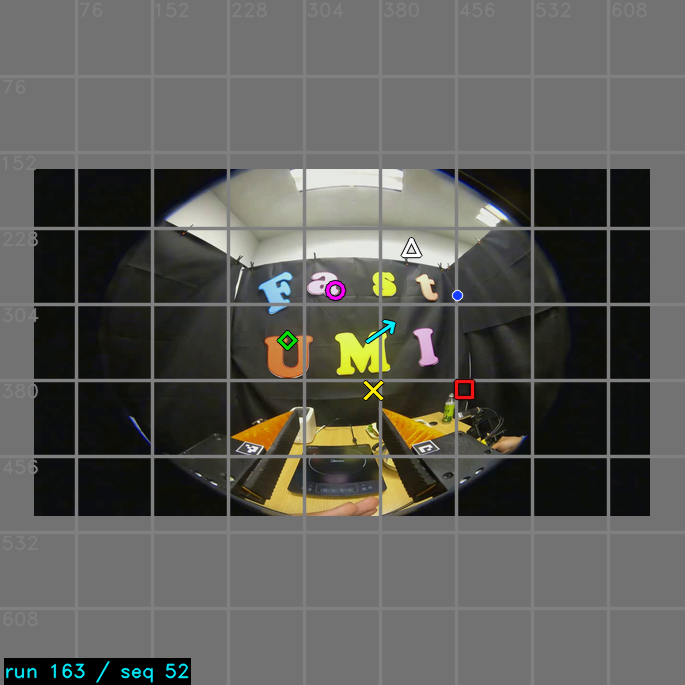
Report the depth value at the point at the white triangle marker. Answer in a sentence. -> That's 140 cm.
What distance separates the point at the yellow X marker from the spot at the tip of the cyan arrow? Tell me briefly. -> 53 cm
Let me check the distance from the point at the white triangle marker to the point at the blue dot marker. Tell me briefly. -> Best guess: 93 cm.
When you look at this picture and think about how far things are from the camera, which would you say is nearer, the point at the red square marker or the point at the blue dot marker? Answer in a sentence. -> The closer one is the point at the red square marker.
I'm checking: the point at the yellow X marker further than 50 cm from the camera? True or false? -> true
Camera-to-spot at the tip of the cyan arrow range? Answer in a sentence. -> It's about 103 cm away.
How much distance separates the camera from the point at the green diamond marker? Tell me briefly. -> Around 96 cm.
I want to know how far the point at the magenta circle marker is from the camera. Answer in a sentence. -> It's about 106 cm away.
